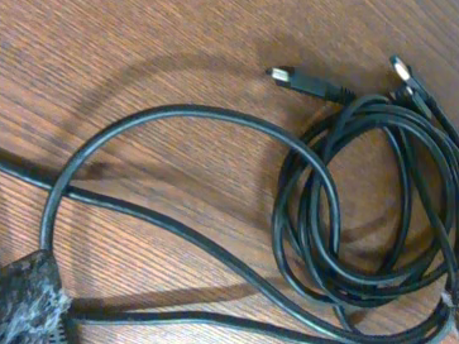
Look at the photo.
gripper lateral delta to the black USB plug at pixel x=307, y=85 = right 0.9 in
the black USB plug at pixel x=307, y=85 forward separation from the jaw tips along the gripper's axis = 5.4 in
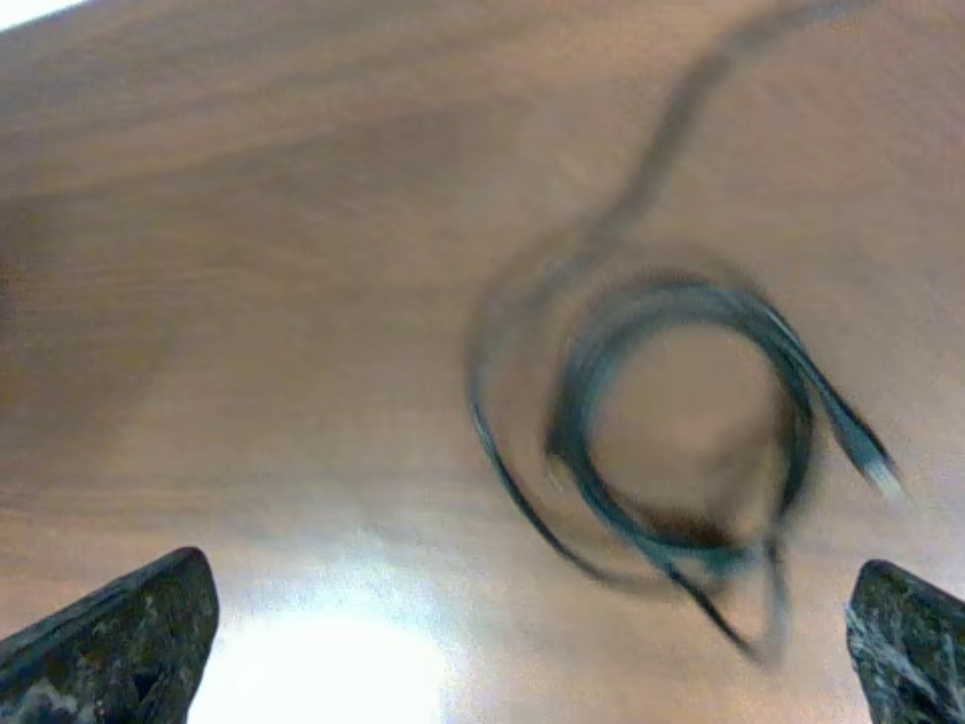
gripper lateral delta to the bright glare at pixel x=308, y=666 = left 6.2 in
the bright glare at pixel x=308, y=666 forward separation from the jaw tips along the gripper's axis = 9.5 in
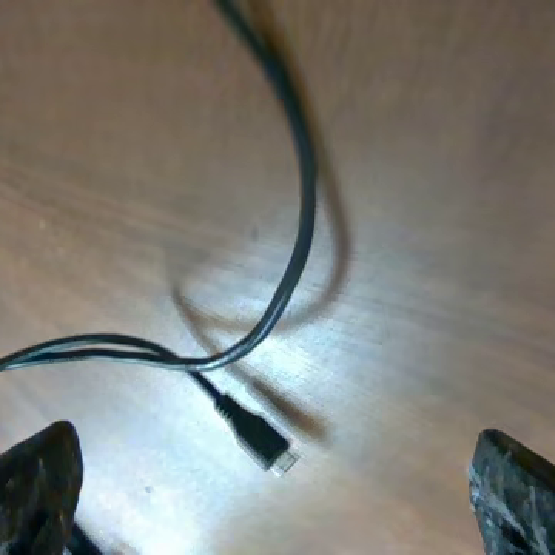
gripper lateral delta to the black USB plug = left 0.4 in
the black USB plug forward separation from the jaw tips along the gripper's axis = 4.1 in
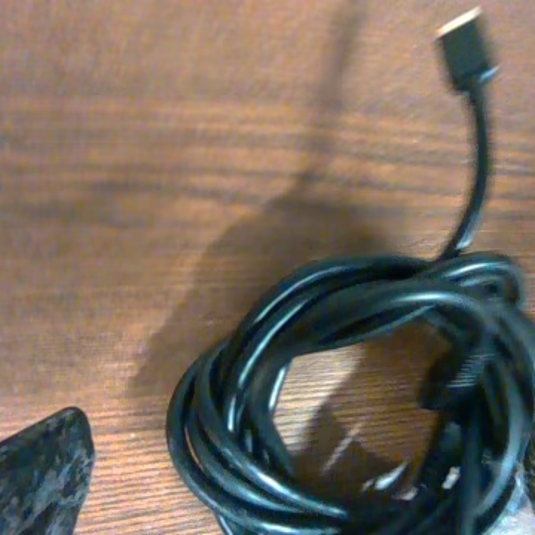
gripper lateral delta to the black USB plug = right 1.9 in
the black USB plug forward separation from the jaw tips along the gripper's axis = 3.7 in
